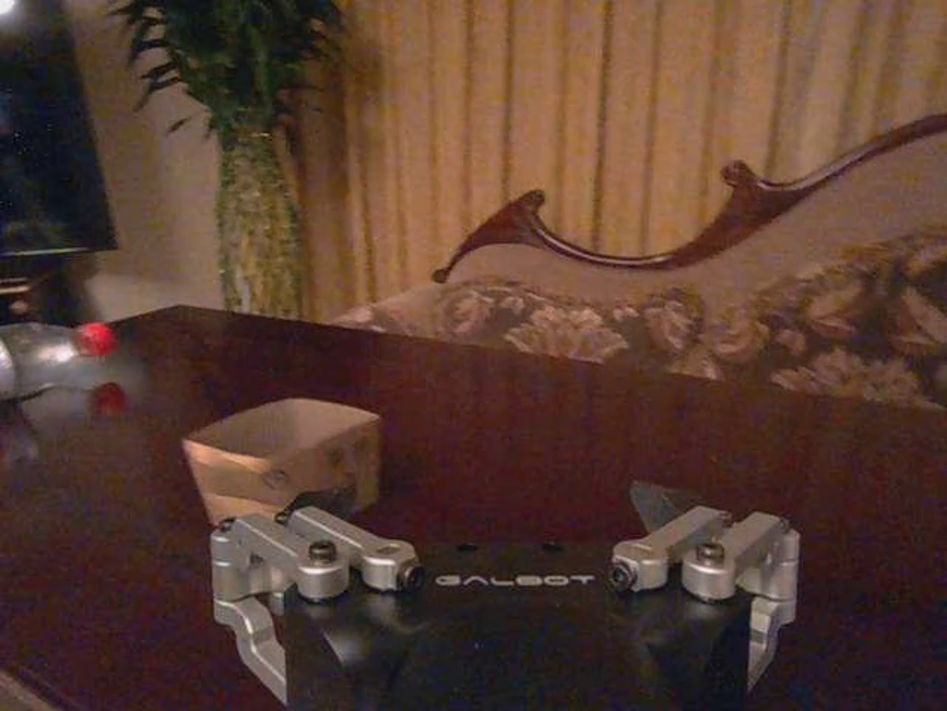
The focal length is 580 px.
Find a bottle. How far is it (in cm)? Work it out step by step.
Position in the image: (45, 356)
Edge pixels: (57, 326), (57, 385)
Size in pixels = 385 − 326 = 59 px
Real size ≈ 5.5 cm
Depth = focal length × real size ÷ size in pixels = 580 × 5.5 ÷ 59 = 54.1 cm
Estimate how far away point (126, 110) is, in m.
2.426
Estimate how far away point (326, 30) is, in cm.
206.8
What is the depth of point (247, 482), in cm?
29.3
